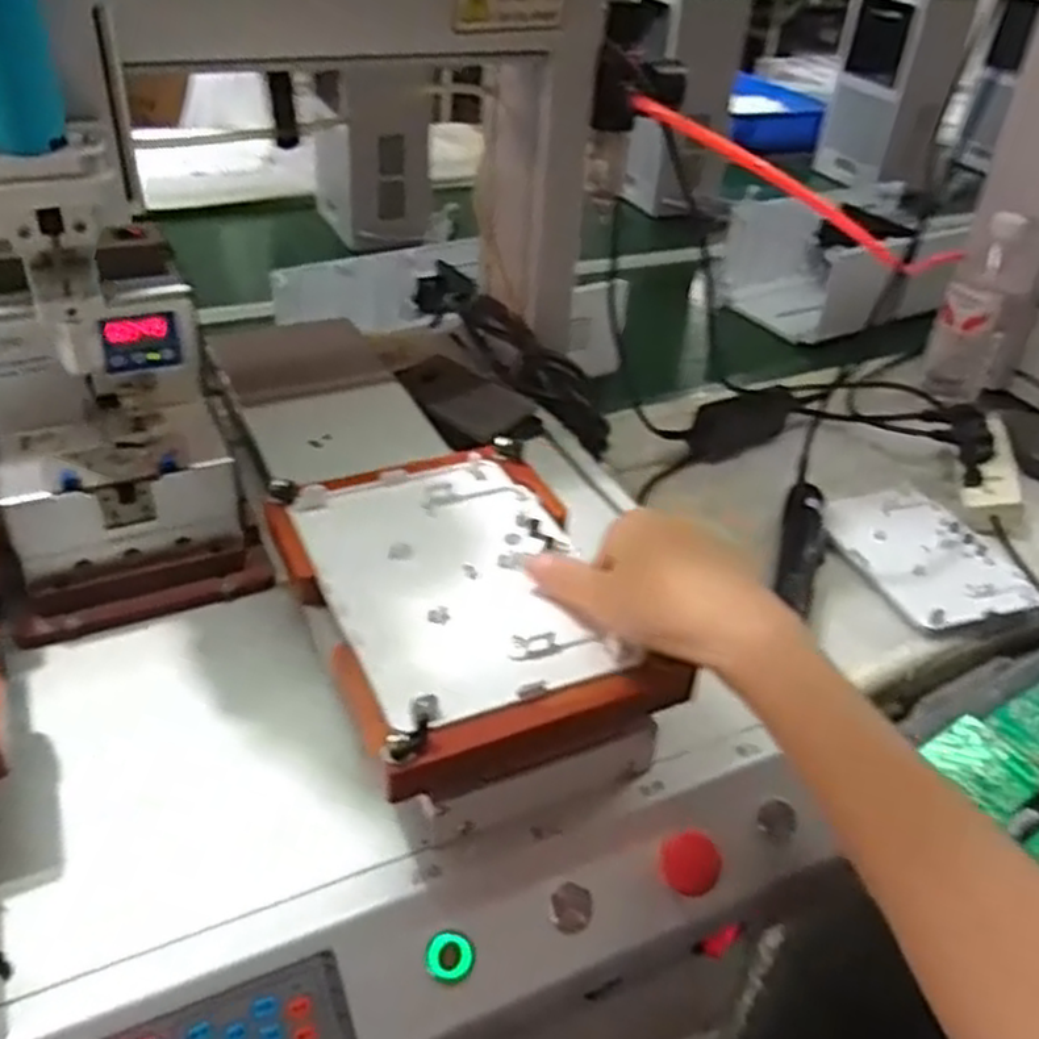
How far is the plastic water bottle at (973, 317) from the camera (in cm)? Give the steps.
Opposite edges: (1014, 211), (943, 400)
Real size ≈ 22.0 cm
Apparent size = √((1014 − 943)² + (400 − 211)²) = 202 px
Focal length ≈ 950 px
Distance = focal length × real size / apparent size = 950 × 22.0 / 202 = 103.5 cm
